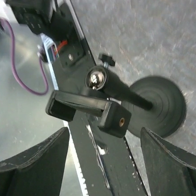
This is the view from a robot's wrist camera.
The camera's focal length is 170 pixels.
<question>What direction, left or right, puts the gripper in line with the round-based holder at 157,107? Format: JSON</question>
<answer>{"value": "right"}</answer>
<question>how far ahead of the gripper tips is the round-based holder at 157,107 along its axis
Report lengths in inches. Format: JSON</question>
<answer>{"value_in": 4.2}</answer>
